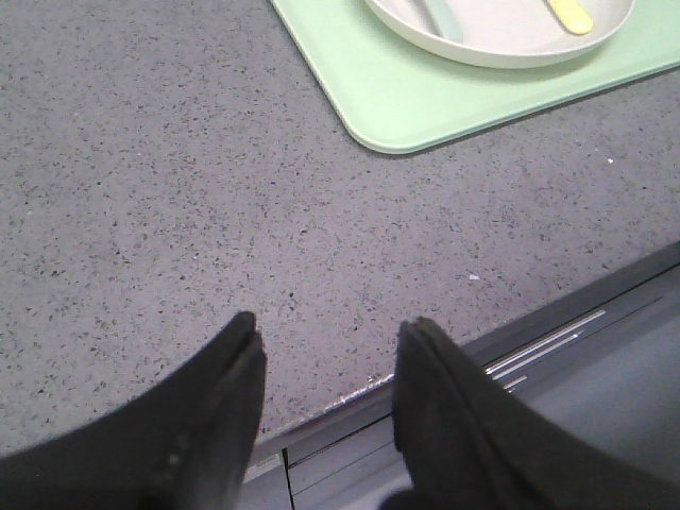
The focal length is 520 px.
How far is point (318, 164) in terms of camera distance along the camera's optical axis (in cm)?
33.2

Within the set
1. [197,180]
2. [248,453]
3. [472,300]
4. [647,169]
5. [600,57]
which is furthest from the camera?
[600,57]

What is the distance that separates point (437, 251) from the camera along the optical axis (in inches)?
11.91

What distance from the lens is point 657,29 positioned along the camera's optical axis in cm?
42.0

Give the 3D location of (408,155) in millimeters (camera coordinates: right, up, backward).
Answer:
(44, 49, -340)

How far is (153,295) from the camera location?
0.913 ft

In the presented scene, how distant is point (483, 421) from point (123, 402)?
0.713 feet

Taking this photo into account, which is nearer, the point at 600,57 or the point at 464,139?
the point at 464,139

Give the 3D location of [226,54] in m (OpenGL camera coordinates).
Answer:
(-0.083, 0.129, -0.382)

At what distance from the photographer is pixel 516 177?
33.5 cm

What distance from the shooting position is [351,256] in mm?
298

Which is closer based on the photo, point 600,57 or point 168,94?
point 168,94

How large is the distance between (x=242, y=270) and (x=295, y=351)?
0.056 metres

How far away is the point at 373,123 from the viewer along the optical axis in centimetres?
35.0

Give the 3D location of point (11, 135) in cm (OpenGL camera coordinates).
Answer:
(-20.8, 6.1, -33.2)

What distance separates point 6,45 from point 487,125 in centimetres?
34.5

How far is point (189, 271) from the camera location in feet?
0.942

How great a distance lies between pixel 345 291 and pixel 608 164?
0.198 m

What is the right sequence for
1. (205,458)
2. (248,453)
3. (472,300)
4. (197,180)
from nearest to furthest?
(205,458) → (248,453) → (472,300) → (197,180)

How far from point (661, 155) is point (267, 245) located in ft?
0.880

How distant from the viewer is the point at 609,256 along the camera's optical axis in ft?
1.007

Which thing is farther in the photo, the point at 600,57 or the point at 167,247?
the point at 600,57

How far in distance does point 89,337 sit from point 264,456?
106 millimetres
